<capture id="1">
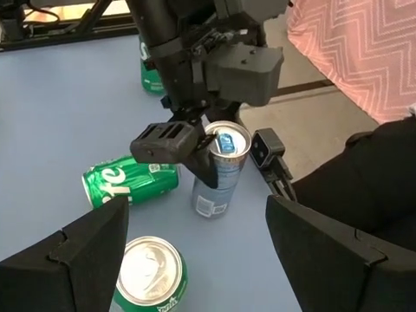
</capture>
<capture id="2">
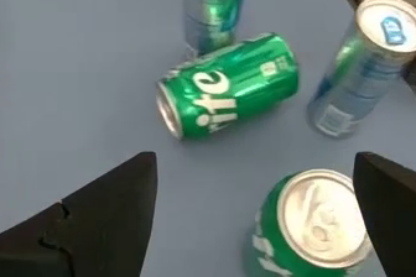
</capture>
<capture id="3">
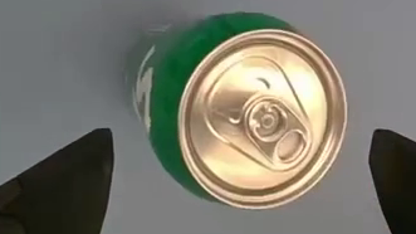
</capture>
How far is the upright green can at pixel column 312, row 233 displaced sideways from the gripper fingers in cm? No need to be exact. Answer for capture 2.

4 centimeters right

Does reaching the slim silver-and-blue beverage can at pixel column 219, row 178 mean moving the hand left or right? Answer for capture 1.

right

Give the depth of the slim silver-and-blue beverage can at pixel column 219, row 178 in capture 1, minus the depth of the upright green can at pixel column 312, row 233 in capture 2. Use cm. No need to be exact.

10 centimeters

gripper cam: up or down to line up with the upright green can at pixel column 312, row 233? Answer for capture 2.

down

